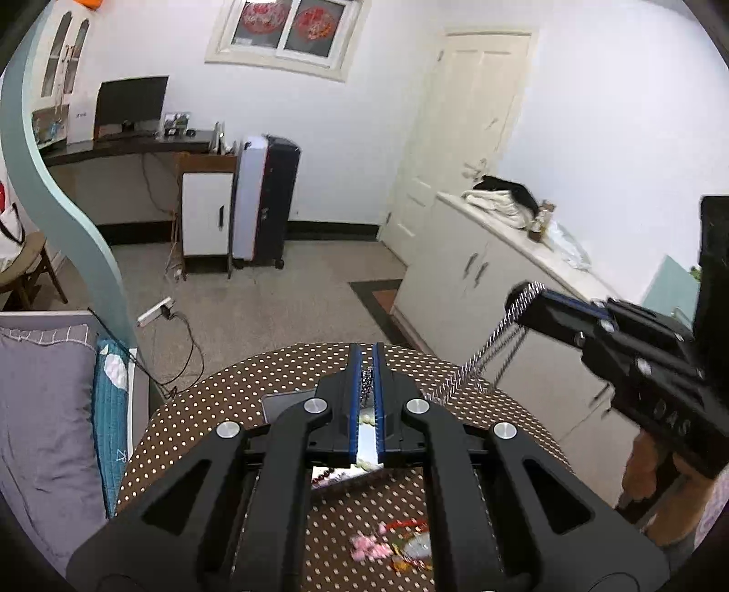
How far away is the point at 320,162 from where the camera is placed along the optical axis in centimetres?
200.9

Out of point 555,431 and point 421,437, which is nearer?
point 421,437

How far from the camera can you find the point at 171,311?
1183 millimetres

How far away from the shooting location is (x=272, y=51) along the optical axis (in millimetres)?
1385

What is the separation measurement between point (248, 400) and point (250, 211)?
4.560 ft

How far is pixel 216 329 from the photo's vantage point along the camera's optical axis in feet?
3.932

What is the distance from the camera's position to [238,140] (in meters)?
1.614

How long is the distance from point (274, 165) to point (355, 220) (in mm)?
1187

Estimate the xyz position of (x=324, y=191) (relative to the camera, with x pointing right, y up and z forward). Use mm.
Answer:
(-336, 731, 2173)

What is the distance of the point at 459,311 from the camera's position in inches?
48.18

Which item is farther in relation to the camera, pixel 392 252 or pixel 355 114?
pixel 392 252

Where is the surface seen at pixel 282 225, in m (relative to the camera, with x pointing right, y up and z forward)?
(-0.501, 0.341, 1.618)

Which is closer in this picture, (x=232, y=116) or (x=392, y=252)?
(x=232, y=116)

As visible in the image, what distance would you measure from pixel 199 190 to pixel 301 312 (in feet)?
2.765

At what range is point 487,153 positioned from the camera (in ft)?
4.995

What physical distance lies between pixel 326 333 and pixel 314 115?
151.5 centimetres

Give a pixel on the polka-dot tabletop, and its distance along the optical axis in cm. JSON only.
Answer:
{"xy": [219, 410], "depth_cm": 25.7}

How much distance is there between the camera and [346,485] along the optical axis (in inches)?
7.64
